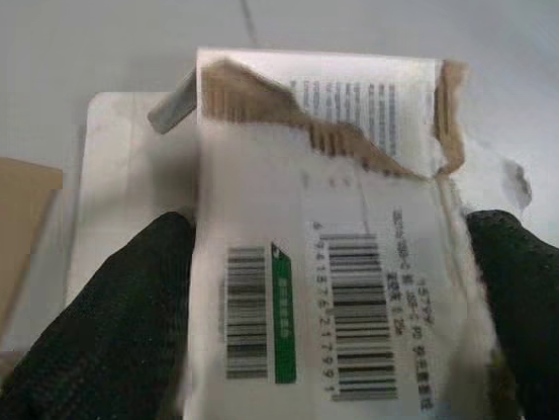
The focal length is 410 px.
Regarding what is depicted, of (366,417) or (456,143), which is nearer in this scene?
(366,417)

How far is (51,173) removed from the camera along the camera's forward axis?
11.1 cm

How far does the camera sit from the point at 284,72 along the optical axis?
105mm

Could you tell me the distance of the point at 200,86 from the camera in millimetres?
100

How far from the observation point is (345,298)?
0.08 metres

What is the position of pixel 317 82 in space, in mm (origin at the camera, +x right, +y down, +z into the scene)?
(10, -32, 104)

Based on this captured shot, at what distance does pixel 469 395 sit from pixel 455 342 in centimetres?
1.0

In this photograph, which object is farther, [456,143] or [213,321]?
[456,143]

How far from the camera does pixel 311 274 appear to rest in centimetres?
8.6

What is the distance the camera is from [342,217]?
0.09 metres

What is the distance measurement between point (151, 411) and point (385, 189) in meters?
0.07

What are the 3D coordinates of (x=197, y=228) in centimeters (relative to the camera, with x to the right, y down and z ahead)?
(-1.7, 0.4, 8.8)

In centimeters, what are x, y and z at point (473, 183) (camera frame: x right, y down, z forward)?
(5.0, -0.7, 10.4)

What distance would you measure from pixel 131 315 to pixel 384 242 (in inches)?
2.06

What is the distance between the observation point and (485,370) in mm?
82

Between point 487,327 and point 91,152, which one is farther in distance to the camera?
point 91,152

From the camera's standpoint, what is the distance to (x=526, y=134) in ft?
0.42

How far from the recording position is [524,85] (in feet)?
0.45

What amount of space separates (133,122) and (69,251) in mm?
39

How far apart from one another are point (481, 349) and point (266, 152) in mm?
62
